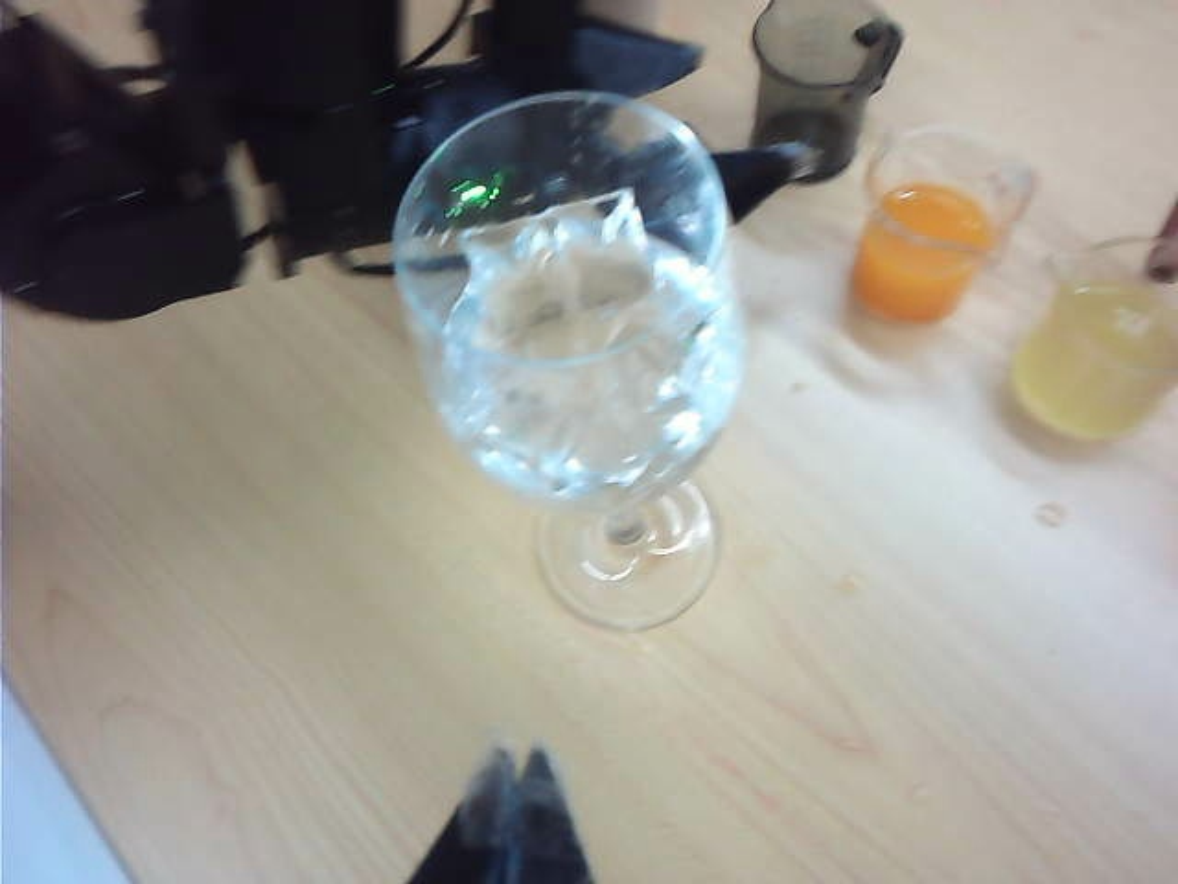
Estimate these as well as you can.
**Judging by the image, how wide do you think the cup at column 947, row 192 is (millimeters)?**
That'd be about 56 mm.

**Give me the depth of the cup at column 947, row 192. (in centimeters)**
Around 34.6 cm.

